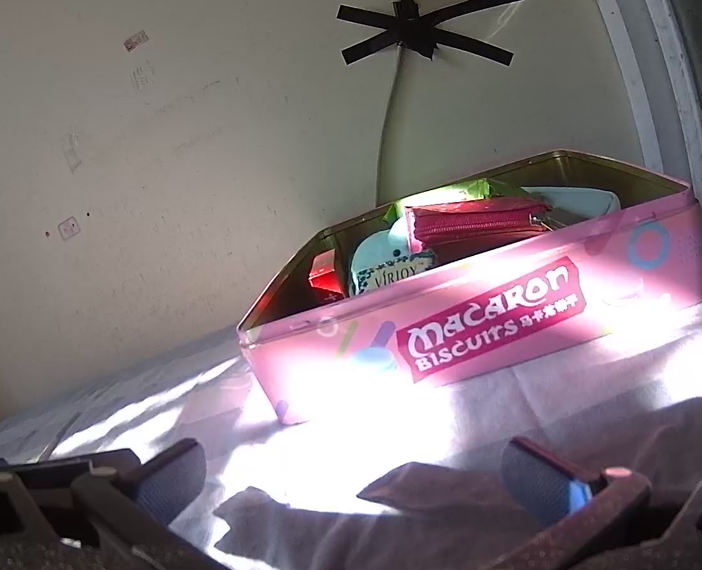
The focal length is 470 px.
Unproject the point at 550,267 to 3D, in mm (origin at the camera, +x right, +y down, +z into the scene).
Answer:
(108, -11, 241)

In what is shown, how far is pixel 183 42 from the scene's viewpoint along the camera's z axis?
1.622 feet

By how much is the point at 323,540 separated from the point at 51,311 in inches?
23.53

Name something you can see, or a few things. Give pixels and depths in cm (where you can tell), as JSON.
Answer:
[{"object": "red box", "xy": [325, 273], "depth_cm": 39.9}, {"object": "Virjoy tissue pack", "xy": [392, 271]}, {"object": "red zip pouch", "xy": [475, 223], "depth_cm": 31.4}]

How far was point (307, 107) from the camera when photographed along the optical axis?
0.53 metres

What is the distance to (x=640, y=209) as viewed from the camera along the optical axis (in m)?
0.23

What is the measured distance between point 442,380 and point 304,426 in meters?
0.09

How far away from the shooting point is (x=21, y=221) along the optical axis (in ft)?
1.82

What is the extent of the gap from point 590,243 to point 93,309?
24.27 inches

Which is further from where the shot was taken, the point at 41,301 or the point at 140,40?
the point at 41,301

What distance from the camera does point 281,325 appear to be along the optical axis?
27.6 centimetres

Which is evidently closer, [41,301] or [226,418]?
[226,418]

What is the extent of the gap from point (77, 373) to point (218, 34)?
52.1cm

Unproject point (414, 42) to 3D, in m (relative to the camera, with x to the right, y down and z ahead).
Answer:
(0.071, -0.284, 0.495)

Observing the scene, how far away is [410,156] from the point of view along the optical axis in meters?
0.55

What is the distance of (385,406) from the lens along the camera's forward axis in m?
0.28

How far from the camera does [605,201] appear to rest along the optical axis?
1.108 ft

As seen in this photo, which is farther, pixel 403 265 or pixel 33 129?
pixel 33 129
